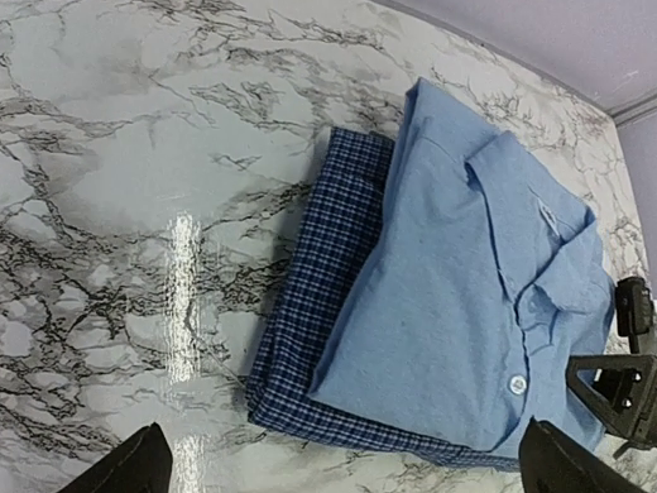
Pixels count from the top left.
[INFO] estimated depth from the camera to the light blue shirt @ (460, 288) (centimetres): 25.3
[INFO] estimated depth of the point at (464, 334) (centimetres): 24.4
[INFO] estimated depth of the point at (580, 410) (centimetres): 27.6
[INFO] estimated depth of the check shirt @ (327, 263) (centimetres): 26.6
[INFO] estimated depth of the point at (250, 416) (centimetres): 25.0
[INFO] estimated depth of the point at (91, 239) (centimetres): 23.7
